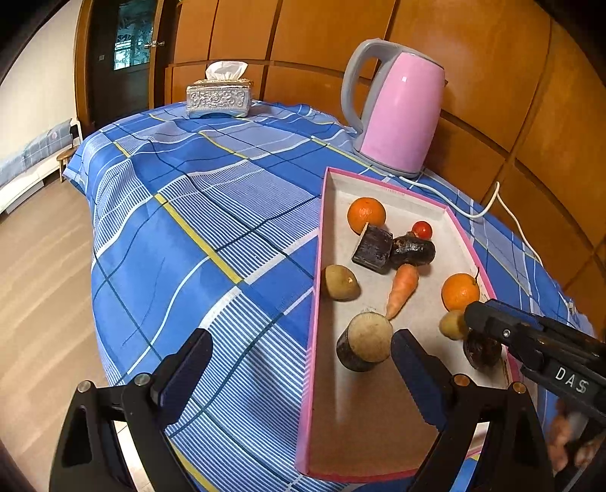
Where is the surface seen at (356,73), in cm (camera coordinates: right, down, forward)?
(8.9, -30.6, 27.4)

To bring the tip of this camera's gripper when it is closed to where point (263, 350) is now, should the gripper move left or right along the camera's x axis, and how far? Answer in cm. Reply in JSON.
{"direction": "left", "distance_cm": 2.4}

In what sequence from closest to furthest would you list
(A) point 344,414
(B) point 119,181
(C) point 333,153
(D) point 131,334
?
1. (A) point 344,414
2. (D) point 131,334
3. (B) point 119,181
4. (C) point 333,153

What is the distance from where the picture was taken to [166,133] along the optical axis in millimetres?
358

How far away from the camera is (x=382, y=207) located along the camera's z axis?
216 millimetres

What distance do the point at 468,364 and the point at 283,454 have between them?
16.8cm

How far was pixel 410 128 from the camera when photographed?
0.309 metres

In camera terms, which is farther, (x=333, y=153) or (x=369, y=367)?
(x=333, y=153)

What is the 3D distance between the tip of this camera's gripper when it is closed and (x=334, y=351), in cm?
3.6

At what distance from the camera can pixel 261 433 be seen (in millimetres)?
131

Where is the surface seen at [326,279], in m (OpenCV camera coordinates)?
(0.018, 0.011, 0.160)

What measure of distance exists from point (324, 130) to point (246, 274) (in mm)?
460

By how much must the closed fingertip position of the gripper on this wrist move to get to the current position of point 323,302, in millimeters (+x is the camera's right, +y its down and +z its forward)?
(17, -6, 40)

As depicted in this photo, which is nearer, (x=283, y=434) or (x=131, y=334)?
(x=283, y=434)

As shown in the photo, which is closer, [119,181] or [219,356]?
[219,356]

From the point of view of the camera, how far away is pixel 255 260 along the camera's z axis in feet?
0.613

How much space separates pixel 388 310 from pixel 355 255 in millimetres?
54

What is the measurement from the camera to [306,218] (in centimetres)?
23.9

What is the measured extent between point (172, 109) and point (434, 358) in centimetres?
80.7

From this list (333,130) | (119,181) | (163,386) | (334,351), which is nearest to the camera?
(163,386)

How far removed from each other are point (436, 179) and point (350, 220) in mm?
345

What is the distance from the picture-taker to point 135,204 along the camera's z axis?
8.52 inches

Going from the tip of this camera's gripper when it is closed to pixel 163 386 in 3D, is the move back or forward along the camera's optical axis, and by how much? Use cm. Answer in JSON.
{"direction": "back", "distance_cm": 6.9}

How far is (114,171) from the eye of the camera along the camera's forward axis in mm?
257

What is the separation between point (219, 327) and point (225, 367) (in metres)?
0.029

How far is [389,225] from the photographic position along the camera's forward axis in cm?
25.9

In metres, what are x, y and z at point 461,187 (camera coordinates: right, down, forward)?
(0.392, -0.186, 0.448)
